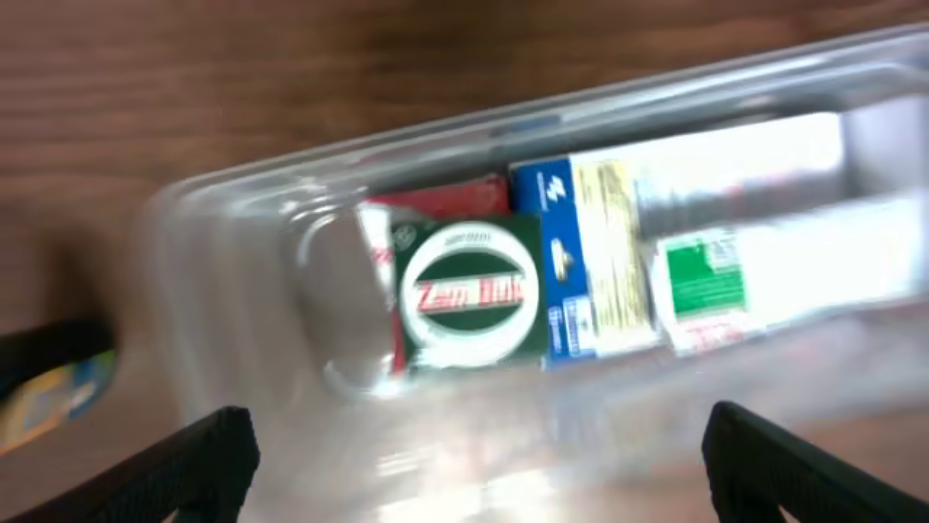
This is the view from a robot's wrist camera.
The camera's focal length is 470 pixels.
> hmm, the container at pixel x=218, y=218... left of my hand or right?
left
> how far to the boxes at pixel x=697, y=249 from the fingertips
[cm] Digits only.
16.0
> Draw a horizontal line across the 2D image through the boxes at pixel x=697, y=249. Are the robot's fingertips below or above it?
below
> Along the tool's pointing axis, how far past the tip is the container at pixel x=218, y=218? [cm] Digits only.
16.2
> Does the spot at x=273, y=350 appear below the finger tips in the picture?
no
